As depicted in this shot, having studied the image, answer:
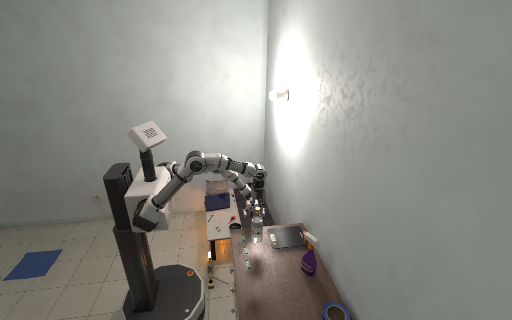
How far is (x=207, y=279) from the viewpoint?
2.178 m

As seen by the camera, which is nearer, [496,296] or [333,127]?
[496,296]

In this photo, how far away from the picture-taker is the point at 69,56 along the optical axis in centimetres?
218.7

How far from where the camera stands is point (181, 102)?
250.3cm

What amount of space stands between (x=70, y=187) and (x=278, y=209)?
226.5 cm

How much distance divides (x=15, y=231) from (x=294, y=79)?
10.968 feet

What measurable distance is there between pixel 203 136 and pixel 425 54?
7.518 feet

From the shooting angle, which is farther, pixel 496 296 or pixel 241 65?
pixel 241 65

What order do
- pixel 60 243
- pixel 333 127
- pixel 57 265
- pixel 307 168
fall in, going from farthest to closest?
pixel 60 243, pixel 57 265, pixel 307 168, pixel 333 127

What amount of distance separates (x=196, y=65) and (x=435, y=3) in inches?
83.59

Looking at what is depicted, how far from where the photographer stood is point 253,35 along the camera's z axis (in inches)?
92.69

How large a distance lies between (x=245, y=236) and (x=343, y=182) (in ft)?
2.357

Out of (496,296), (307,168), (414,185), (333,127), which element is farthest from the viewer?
(307,168)

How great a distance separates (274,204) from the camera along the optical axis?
8.127ft

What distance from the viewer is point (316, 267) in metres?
1.235

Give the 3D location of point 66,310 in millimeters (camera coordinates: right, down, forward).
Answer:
(-1465, 1164, 1908)

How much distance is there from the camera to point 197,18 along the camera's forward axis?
2223 millimetres

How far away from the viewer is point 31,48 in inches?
83.42

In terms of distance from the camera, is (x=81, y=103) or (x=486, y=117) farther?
(x=81, y=103)

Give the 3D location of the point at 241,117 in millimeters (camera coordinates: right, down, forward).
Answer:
(-157, -459, 2668)

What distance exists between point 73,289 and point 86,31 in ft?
7.214

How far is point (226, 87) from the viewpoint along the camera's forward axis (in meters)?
2.513

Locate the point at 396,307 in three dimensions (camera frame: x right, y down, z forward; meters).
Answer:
(0.447, 0.470, 0.786)
